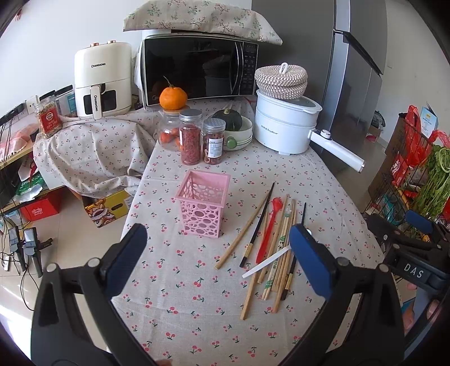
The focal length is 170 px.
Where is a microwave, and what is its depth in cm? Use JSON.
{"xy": [207, 65], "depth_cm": 53.1}
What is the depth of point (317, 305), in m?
0.197
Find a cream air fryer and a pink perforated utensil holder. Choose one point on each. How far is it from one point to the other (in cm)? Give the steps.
Cream air fryer: pixel (102, 66), depth ≈ 39.3 cm
Pink perforated utensil holder: pixel (202, 193), depth ≈ 33.8 cm
Gap across the image ≈ 53.7 cm
Depth gap = 39.3 - 33.8 = 5.5 cm
Distance = √(gap across the image² + depth gap²) = √(53.7² + 5.5²) = 54.0 cm
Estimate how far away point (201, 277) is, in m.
0.251
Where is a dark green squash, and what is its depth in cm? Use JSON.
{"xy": [233, 120], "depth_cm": 51.4}
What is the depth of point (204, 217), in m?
0.279
